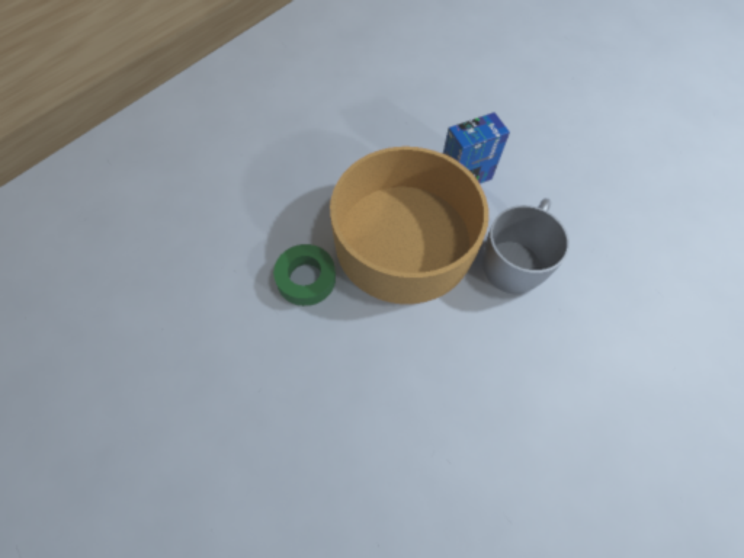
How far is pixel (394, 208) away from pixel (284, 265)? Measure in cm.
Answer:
13.4 cm
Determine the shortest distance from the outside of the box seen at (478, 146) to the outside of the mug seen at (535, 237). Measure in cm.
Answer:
6.5 cm
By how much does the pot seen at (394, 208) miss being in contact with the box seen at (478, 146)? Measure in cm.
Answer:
0.6 cm
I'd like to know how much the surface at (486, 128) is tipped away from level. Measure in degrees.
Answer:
0 deg
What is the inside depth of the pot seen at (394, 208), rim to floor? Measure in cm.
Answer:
5.6 cm
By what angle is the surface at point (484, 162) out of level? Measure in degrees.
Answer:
90 deg
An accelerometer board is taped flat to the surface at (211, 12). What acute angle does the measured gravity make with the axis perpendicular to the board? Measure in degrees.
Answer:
90 deg
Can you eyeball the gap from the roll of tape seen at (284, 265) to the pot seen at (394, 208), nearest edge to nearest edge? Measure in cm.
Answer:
0.7 cm
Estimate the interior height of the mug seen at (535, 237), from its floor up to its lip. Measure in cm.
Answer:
5.4 cm
